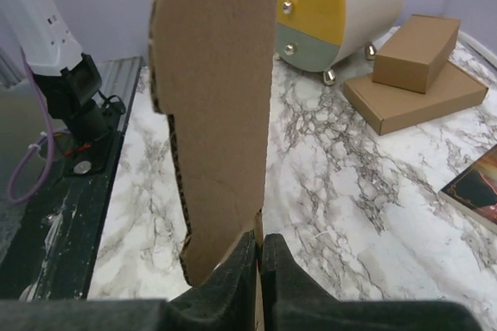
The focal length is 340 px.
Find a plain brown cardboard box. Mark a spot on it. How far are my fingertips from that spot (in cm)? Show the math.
Where the fingertips would meet: at (262, 237), depth ≈ 14.9 cm
Plain brown cardboard box: at (410, 60), depth ≈ 53.9 cm
Forward = object depth − fingertip depth = 53.9 − 14.9 = 39.0 cm
Right of the fingertips ≈ 21.7 cm
Down from the fingertips ≈ -23.4 cm
Distance = √(forward² + right² + down²) = √(39.0² + 21.7² + (-23.4)²) = 50.4 cm
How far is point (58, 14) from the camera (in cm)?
46.9
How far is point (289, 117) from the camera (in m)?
0.611
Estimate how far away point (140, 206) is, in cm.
50.7
